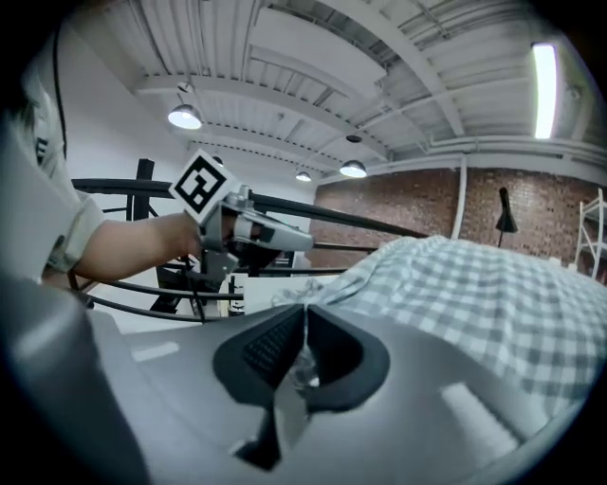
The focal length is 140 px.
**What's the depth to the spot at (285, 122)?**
approximately 2.89 m

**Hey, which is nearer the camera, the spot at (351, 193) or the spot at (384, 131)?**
the spot at (384, 131)

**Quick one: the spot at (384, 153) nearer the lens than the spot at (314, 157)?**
yep

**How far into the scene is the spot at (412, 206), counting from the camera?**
approximately 2.62 m

